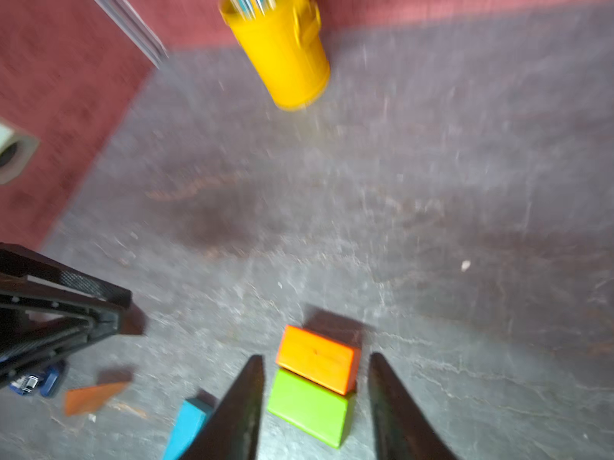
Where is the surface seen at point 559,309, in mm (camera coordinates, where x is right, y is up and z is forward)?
(179, -52, 180)

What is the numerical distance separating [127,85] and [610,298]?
84.8cm

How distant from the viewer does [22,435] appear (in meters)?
0.335

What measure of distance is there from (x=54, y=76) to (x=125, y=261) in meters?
0.416

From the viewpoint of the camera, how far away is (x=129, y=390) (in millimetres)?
297

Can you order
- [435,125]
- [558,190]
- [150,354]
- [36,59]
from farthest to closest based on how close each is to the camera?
[36,59], [150,354], [435,125], [558,190]

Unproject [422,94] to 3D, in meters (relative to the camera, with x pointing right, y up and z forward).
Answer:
(0.130, 0.142, 0.285)

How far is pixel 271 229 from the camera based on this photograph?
0.983ft

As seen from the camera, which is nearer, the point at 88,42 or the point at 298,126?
the point at 298,126

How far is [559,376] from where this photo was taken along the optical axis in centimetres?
16.8

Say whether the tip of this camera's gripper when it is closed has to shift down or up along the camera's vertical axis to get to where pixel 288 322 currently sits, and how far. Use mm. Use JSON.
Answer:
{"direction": "down", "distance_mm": 34}

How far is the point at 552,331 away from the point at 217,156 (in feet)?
1.322

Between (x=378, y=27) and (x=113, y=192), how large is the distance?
1.615 ft

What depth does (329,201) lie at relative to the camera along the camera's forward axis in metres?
0.282

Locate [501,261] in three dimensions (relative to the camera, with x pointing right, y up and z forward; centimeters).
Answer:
(15.5, -2.3, 20.3)

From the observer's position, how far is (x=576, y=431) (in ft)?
0.517

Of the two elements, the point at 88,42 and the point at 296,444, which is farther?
the point at 88,42

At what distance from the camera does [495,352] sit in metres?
0.185

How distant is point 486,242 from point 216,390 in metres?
0.277

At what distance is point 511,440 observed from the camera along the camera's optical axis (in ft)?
0.548

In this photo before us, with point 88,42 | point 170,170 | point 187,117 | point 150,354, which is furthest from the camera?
point 88,42

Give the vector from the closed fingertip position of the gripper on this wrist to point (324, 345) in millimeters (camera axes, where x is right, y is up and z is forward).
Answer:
(11, -35, 107)

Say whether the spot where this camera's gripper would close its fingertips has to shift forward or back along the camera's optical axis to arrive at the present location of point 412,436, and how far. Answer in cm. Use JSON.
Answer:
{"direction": "back", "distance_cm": 3.2}

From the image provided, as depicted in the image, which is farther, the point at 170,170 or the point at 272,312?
the point at 170,170

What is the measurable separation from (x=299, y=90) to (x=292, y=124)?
4.0cm

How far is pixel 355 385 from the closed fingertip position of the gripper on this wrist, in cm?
13.9

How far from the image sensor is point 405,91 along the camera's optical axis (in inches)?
11.63
